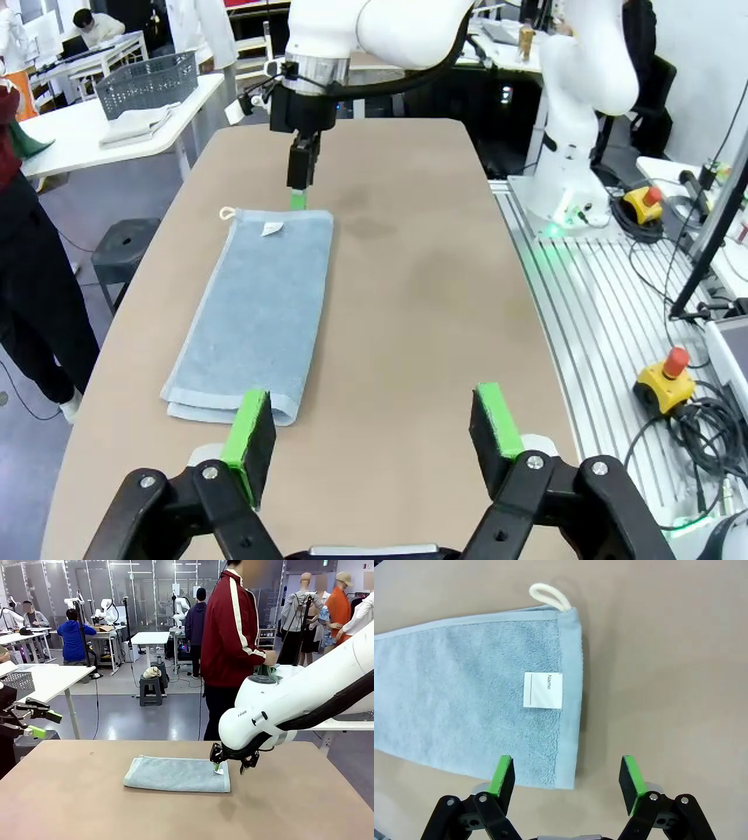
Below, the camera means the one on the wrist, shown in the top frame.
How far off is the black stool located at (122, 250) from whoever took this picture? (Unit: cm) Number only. 135.6
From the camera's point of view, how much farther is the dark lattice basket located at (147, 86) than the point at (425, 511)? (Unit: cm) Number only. 67.6
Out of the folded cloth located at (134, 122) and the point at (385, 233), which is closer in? point at (385, 233)
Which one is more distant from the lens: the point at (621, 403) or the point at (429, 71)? point at (621, 403)
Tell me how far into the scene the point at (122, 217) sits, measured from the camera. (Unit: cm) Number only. 220.0
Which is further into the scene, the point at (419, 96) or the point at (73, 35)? point at (73, 35)
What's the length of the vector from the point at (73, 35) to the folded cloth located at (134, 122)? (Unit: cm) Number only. 354.7
